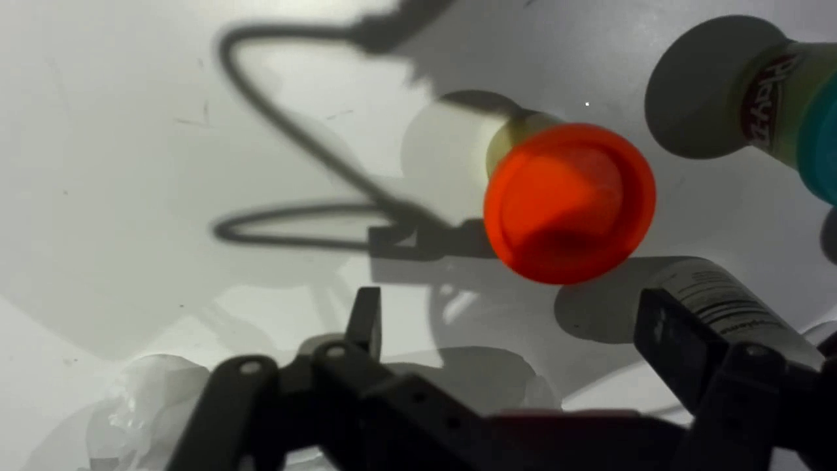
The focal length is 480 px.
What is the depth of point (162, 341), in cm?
23.6
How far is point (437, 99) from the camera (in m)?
0.18
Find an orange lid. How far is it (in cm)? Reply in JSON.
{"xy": [571, 195], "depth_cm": 15.7}
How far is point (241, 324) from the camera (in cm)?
23.2
